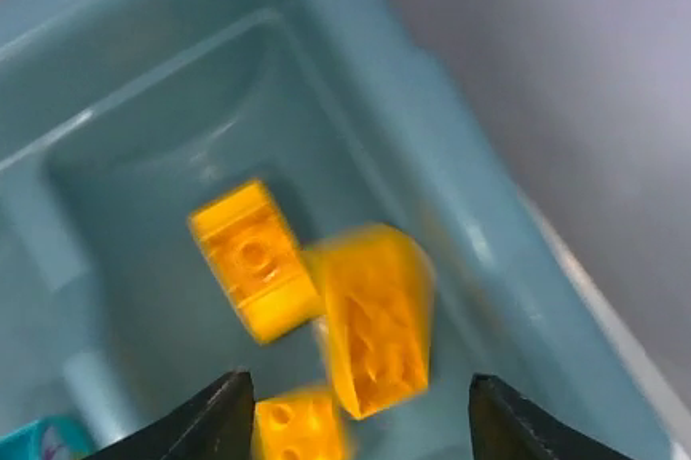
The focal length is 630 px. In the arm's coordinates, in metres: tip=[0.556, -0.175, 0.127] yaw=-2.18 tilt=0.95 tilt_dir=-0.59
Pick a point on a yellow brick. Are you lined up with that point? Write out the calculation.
Yellow brick: pixel (244, 238)
Where the gripper would land if lowered straight down: (369, 377)
Gap right in the picture ≈ -0.048 m
Gap up in the picture ≈ 0.053 m
Picture right, in the arm's axes = (cos(yaw), sin(yaw)) = (cos(-2.18), sin(-2.18)) = (-0.572, -0.820)
Picture up, in the arm's axes = (-sin(yaw), cos(yaw)) = (0.820, -0.572)
Move = gap right · picture right + gap up · picture up = -0.048 · (-0.572, -0.820) + 0.053 · (0.820, -0.572) = (0.071, 0.009) m
Goal = tip + move = (0.556, -0.175) + (0.071, 0.009) = (0.627, -0.166) m
Distance to move = √(0.071² + 0.009²) = 0.072 m
Lined up (within 0.02 m)? 0.072 ≥ 0.02, so no
